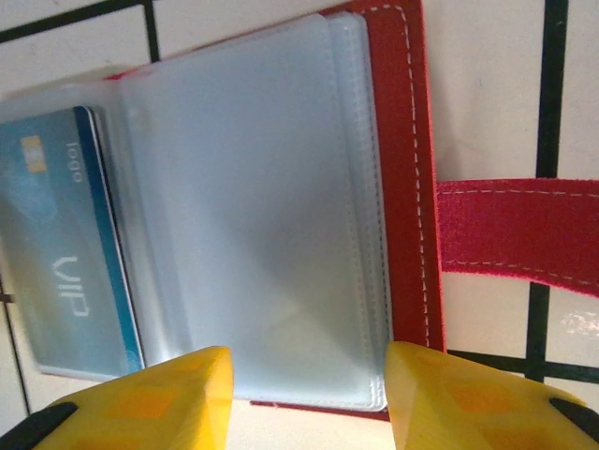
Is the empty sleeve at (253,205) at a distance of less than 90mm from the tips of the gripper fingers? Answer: yes
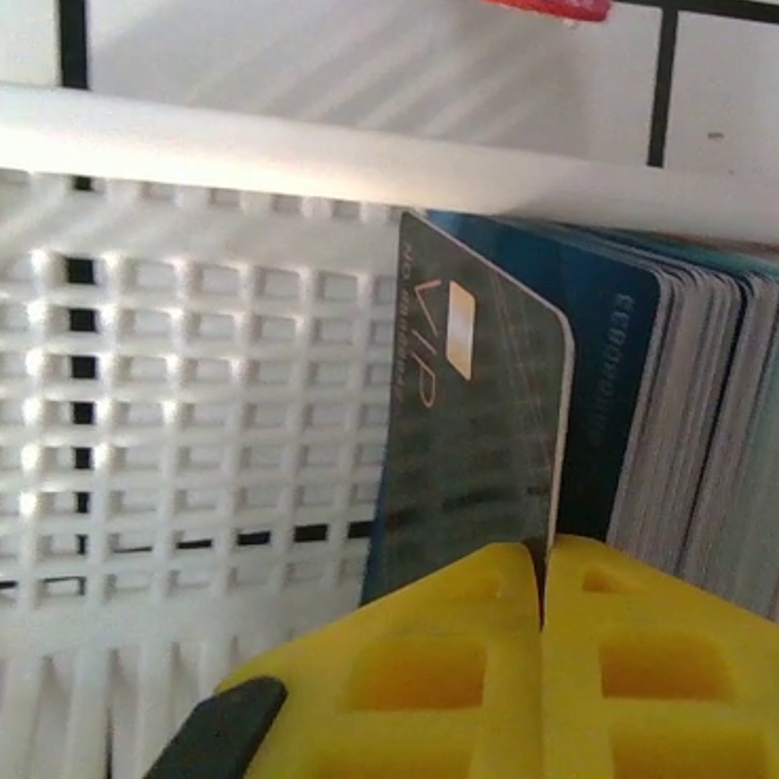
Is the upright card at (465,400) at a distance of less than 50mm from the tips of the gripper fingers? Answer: yes
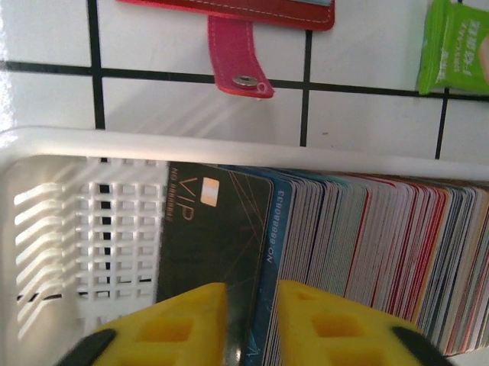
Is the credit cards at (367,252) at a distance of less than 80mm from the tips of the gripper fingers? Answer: yes
